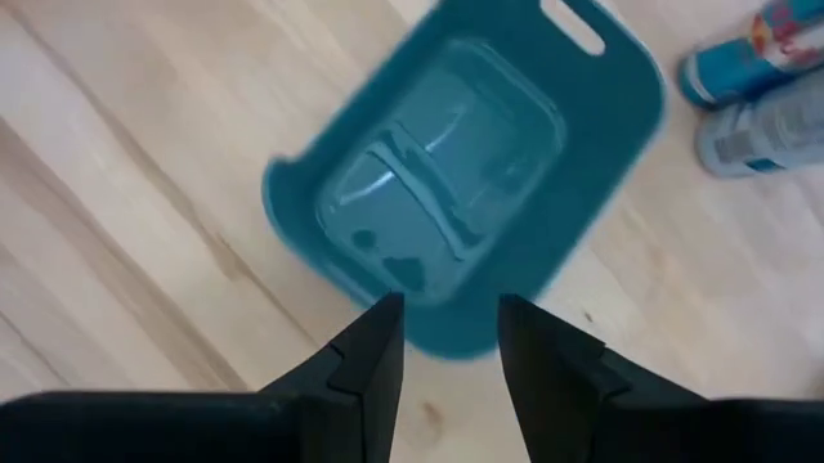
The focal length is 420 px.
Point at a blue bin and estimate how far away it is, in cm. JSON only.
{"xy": [516, 116], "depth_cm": 29.6}
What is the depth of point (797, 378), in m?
0.328
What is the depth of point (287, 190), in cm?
22.0
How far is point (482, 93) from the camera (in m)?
0.291
